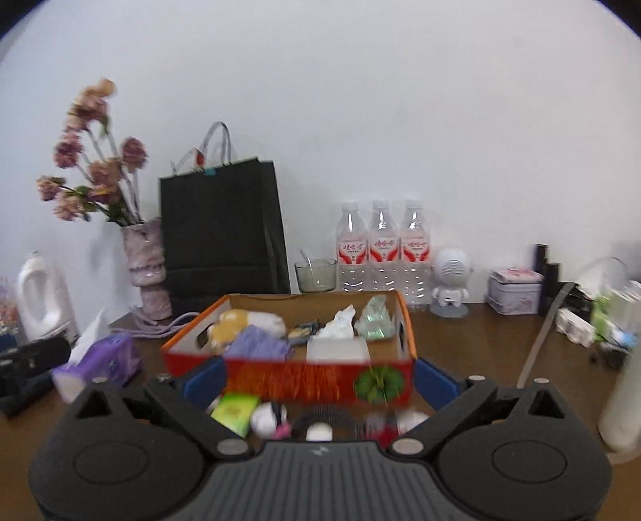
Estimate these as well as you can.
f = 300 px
range the flower vase at [146, 265] to the tin at [515, 291] ... 31.3 inches.
nearer the camera, the purple tissue pack at [100, 361] or the black paper bag at [224, 233] ... The purple tissue pack.
distance from the orange-red cardboard box at [281, 375] to the purple tissue pack at [100, 361] ... 10.9 inches.
